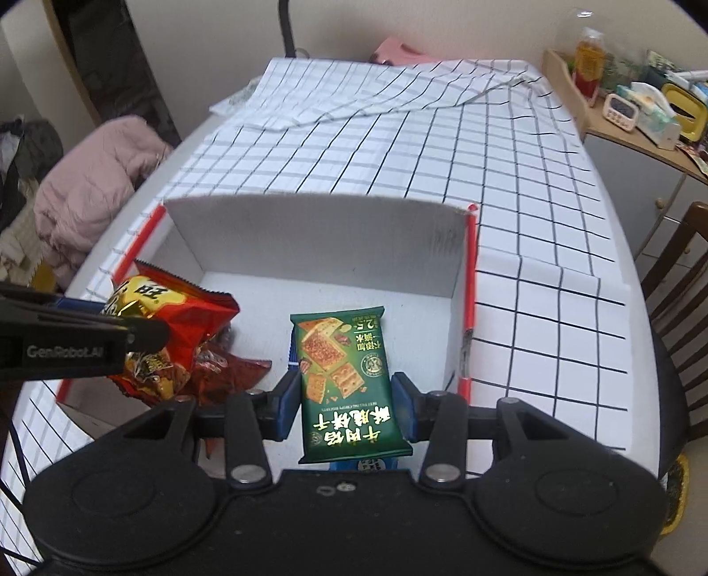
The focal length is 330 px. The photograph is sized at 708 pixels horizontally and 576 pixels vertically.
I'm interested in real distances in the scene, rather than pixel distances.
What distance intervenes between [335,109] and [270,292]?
1.296 ft

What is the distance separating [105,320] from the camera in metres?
0.107

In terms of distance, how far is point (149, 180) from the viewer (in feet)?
1.698

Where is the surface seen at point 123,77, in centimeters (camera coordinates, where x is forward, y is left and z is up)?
(219.8, 231.7, 231.0)

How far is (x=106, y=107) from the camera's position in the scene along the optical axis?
7.214 ft

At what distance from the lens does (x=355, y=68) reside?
1.998 feet

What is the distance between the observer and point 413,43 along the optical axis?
661 mm

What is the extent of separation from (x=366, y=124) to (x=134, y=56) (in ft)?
10.906

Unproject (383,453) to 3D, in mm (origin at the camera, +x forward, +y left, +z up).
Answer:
(120, -14, -60)

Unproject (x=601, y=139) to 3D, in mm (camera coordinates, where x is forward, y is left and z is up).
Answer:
(431, -482, 307)

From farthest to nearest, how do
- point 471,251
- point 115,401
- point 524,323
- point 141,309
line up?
point 524,323 → point 115,401 → point 471,251 → point 141,309

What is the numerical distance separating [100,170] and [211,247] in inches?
32.63

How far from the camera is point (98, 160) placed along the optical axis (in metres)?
0.745

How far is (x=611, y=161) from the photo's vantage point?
453 mm

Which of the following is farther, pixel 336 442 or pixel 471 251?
pixel 471 251

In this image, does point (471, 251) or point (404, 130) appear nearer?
point (471, 251)

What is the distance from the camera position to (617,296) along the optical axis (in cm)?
27.1

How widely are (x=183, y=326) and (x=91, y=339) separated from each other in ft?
0.310

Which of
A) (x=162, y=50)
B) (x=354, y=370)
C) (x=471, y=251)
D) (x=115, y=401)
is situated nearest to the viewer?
(x=354, y=370)

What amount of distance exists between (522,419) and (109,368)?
0.143 meters

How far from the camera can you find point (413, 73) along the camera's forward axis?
0.574 m

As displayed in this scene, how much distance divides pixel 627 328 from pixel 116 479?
39.8cm

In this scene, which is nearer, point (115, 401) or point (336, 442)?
point (336, 442)
